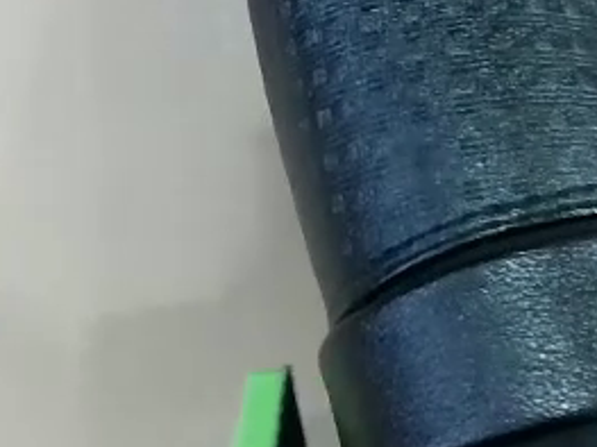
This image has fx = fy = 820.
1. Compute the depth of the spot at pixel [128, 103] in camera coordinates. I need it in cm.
17.3cm
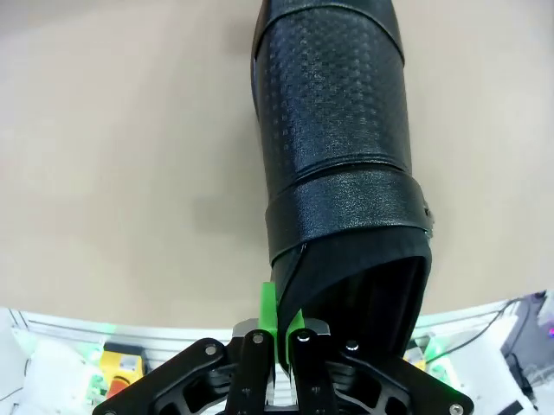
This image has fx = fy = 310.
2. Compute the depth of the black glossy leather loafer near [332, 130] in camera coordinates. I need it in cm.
10.8cm
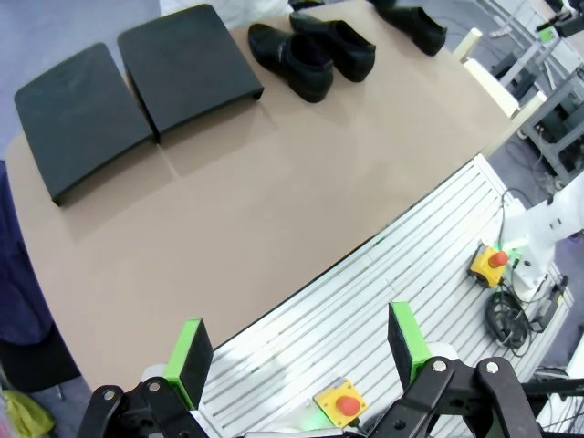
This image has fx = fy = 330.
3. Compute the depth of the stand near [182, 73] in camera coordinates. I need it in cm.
54.3cm
